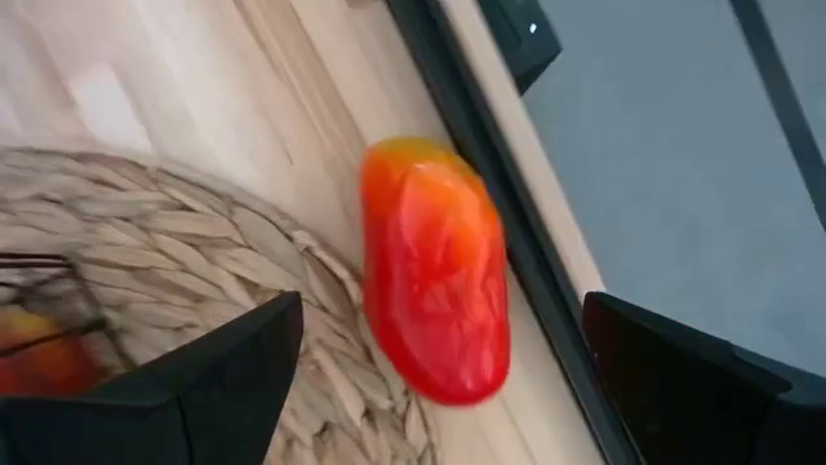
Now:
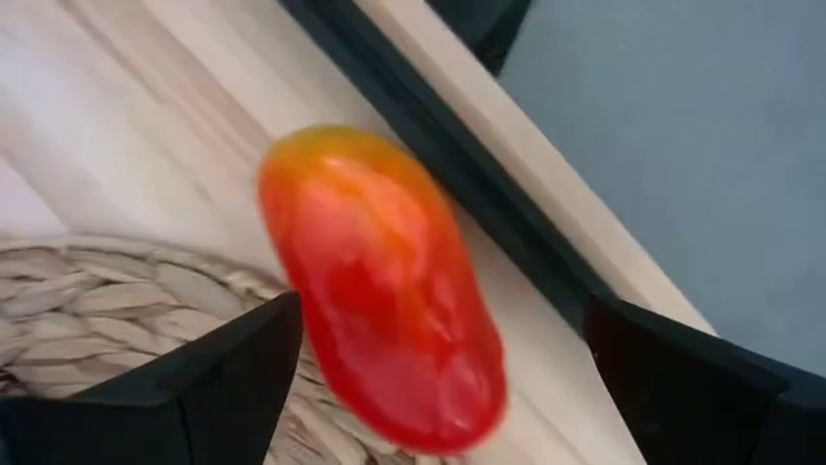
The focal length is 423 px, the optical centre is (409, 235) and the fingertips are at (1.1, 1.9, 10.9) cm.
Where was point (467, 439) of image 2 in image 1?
[468, 400]
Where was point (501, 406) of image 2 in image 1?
[501, 381]
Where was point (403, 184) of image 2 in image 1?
[481, 200]
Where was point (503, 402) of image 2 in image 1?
[503, 378]
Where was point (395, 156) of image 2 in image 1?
[473, 176]
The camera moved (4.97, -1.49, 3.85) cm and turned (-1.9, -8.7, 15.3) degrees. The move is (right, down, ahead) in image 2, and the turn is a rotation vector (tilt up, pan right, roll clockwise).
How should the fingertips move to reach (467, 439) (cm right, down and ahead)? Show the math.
In image 1: (468, 400)
Lens distortion: small
Without the rotation = (468, 400) rotated by (1.9, 8.7, -15.3) degrees = (575, 360)
Parallax in x = 575 - 467 = 108 px
Pixels from centre = 575 - 409 = 166 px
Depth = (focal length * move right - pixels from centre * move ahead) / parallax = (423 * 4.97 - 166 * 3.85) / 108 = (2102.31 - 639.1) / 108 = 1463.21 / 108 = 13.5 cm
Right of the camera = (x - centre x) * depth / focal length = (467 - 409) * 13.5 / 423 = 1.9 cm
Down from the camera = (y - centre y) * depth / focal length = (439 - 235) * 13.5 / 423 = 6.5 cm
Offset = (right, down, depth) - fingertips = (1.9, 6.5, 13.5) - (1.1, 1.9, 10.9) = (0.8, 4.6, 2.6) cm
Is that point where the fingertips would close? no
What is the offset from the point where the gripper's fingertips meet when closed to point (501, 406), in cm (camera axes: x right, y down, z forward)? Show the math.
In image 1: (501, 381)
Lens distortion: small
Without the rotation = (501, 381) rotated by (1.9, 8.7, -15.3) degrees = (605, 334)
Parallax in x = 605 - 501 = 104 px
Pixels from centre = 605 - 409 = 196 px
Depth = (focal length * move right - pixels from centre * move ahead) / parallax = (423 * 4.97 - 196 * 3.85) / 104 = (2102.31 - 754.6) / 104 = 1347.71 / 104 = 13.0 cm
Right of the camera = (x - centre x) * depth / focal length = (501 - 409) * 13.0 / 423 = 2.8 cm
Down from the camera = (y - centre y) * depth / focal length = (406 - 235) * 13.0 / 423 = 5.3 cm
Offset = (right, down, depth) - fingertips = (2.8, 5.3, 13.0) - (1.1, 1.9, 10.9) = (1.7, 3.4, 2.1) cm
Is that point where the fingertips would close? no
